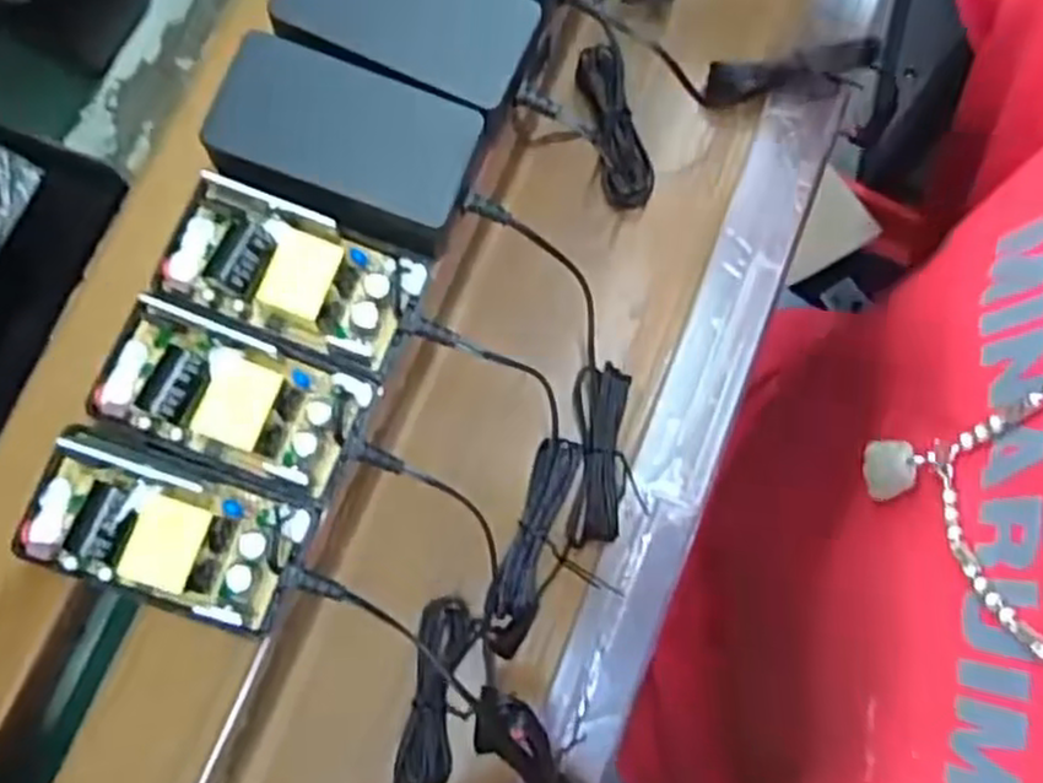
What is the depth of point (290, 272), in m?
0.308
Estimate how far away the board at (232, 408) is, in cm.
31.3
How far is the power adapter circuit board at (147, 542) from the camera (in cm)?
30.0
